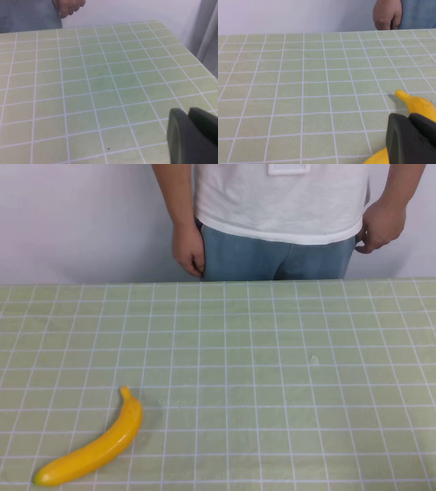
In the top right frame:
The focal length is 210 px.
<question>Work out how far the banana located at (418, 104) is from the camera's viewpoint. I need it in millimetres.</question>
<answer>303 mm from the camera.</answer>
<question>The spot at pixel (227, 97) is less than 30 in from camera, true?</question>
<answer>yep</answer>
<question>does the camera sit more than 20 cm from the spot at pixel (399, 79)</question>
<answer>yep</answer>
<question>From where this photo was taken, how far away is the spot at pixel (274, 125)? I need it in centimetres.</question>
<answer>It's about 33.3 cm away.</answer>
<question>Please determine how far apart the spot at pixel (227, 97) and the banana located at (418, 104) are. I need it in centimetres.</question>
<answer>Around 32.5 cm, point to point.</answer>
